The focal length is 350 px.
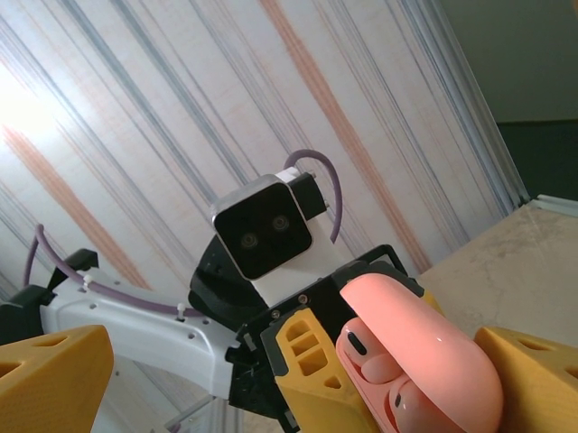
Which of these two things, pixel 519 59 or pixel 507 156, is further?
pixel 519 59

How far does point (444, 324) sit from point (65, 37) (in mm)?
762

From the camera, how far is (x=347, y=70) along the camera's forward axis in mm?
689

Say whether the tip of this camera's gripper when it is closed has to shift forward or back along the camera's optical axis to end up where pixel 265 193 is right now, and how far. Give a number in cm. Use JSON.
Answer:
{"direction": "forward", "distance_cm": 8.0}

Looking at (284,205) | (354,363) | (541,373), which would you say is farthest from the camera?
(284,205)

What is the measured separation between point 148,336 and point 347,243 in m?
0.53

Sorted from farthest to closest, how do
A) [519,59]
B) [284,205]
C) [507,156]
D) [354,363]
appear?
1. [519,59]
2. [507,156]
3. [284,205]
4. [354,363]

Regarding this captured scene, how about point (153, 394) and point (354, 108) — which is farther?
point (153, 394)

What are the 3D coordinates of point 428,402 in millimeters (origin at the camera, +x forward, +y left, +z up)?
(82, -33, -44)

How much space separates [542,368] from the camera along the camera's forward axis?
69 millimetres

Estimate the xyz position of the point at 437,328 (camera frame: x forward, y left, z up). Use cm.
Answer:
(8.6, -3.6, -2.8)

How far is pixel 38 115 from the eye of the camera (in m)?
0.64

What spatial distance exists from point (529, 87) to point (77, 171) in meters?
3.05

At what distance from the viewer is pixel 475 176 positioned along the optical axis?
0.77 meters

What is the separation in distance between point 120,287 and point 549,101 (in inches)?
123.12

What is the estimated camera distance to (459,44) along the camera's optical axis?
2.227 ft

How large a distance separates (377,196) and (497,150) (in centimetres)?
26.9

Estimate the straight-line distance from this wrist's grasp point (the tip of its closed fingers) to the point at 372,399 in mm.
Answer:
26

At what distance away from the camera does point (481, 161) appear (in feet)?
2.50

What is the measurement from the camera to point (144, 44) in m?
0.63

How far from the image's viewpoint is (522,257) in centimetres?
60.4

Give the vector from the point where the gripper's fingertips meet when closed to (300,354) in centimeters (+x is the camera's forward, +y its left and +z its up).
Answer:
(3.8, -0.3, -1.7)

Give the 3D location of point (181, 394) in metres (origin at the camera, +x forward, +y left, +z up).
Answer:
(0.791, 0.245, -0.405)

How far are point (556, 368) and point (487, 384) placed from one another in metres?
0.01

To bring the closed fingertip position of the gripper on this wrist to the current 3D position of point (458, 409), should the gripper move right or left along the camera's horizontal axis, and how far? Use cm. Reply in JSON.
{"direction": "right", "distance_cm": 3.5}

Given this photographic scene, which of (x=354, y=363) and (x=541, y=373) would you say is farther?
(x=354, y=363)

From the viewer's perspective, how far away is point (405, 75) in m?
0.70
